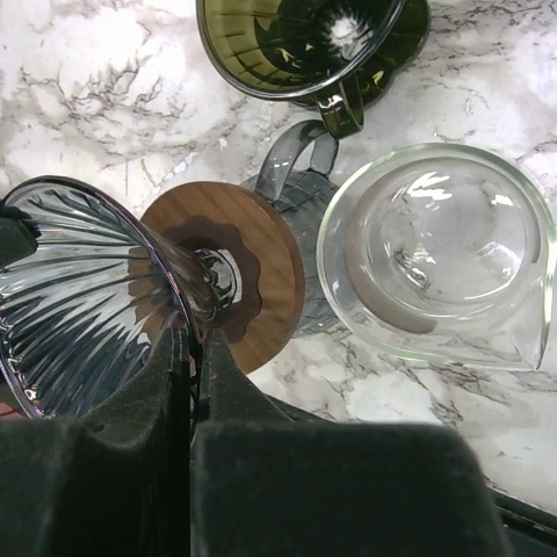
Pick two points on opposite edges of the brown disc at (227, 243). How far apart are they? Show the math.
True size ≈ 8.9 cm
Opposite edges: (189, 183), (288, 340)
Size in the image = √((288 - 189)² + (340 - 183)²) = 186 px
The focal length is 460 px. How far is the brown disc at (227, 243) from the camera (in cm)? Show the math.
Distance = focal length × true size / size in the image = 460 × 8.9 / 186 = 22.0 cm
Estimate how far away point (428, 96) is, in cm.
25.7
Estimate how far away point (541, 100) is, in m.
0.230
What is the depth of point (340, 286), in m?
0.174
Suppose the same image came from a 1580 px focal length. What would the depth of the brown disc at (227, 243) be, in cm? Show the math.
Distance = focal length × true size / size in the image = 1580 × 8.9 / 186 = 75.6 cm
